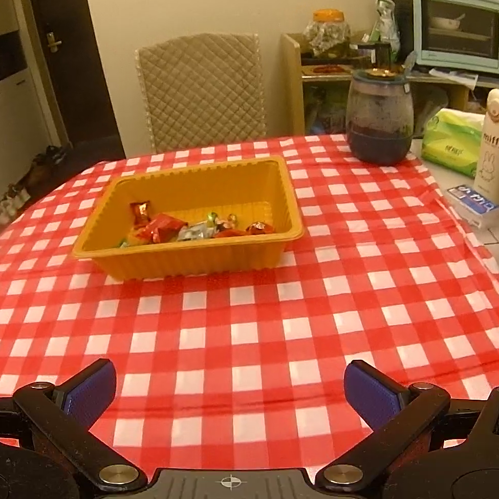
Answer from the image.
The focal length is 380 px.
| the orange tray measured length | 280 mm. |
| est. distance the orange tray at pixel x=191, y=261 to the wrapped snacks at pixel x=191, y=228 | 84 mm. |
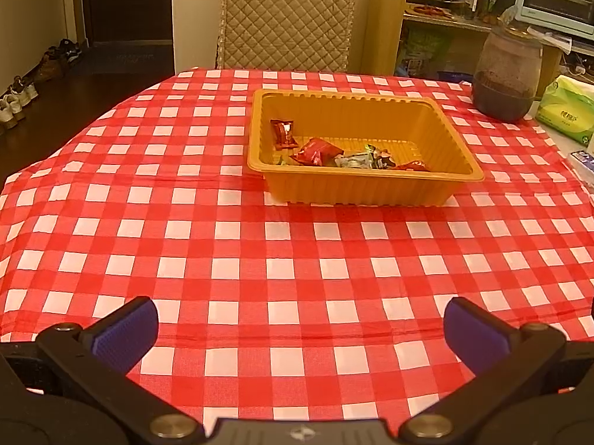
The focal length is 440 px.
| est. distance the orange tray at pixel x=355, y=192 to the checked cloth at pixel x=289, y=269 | 128 mm. |
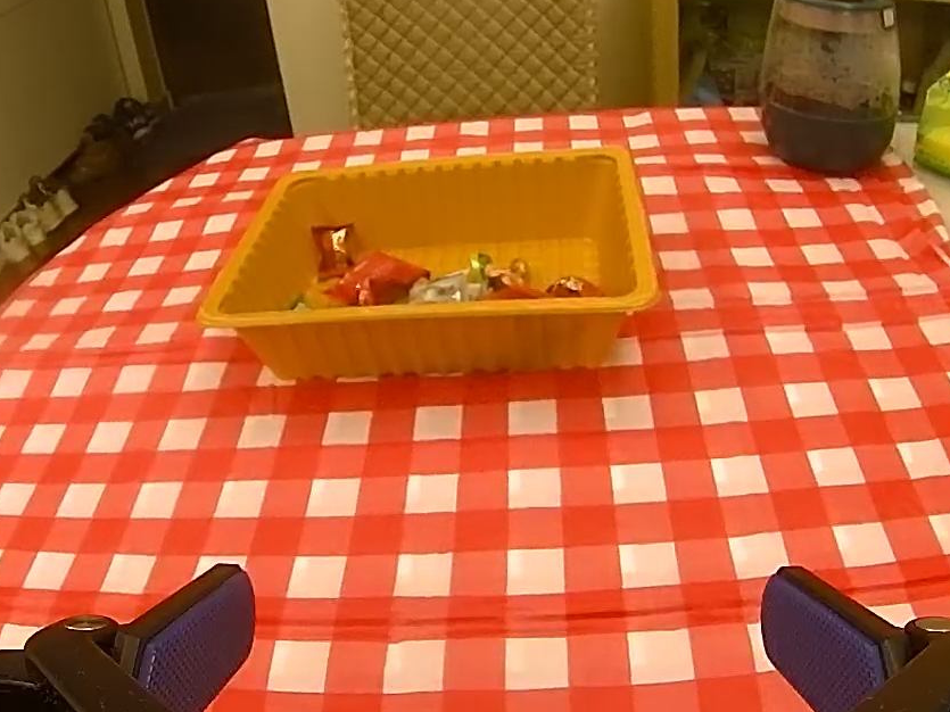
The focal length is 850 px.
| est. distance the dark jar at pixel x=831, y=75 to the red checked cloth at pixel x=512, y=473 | 455 mm. |
